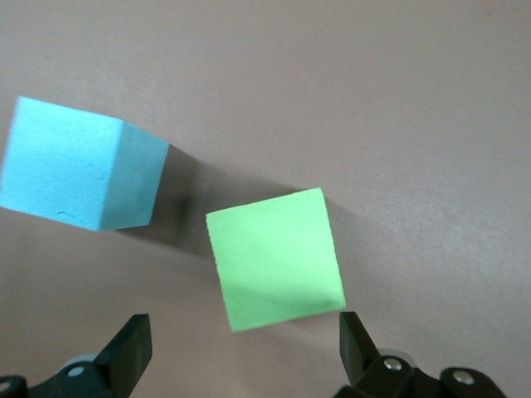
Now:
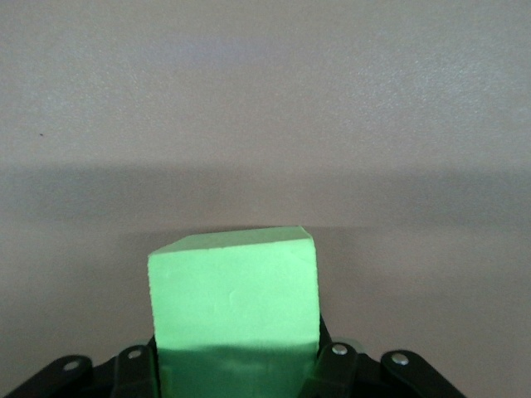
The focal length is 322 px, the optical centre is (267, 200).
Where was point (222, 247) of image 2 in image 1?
moved
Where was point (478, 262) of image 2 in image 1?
out of view
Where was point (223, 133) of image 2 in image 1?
[84, 347]
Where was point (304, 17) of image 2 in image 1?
[159, 300]
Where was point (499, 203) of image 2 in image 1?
out of view
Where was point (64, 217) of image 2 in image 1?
out of view
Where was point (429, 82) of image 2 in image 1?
[224, 373]
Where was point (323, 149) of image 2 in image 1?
[143, 386]
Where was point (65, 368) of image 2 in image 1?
on the gripper
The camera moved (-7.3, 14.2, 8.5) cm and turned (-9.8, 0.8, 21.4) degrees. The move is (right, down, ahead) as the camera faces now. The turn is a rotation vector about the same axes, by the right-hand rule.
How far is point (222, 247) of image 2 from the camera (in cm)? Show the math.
Match in image 1: it moved, so can't triangulate
Depth ≈ 10.8 cm
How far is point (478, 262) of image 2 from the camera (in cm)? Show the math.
Match in image 1: out of view, so can't triangulate
Depth ≈ 17.3 cm
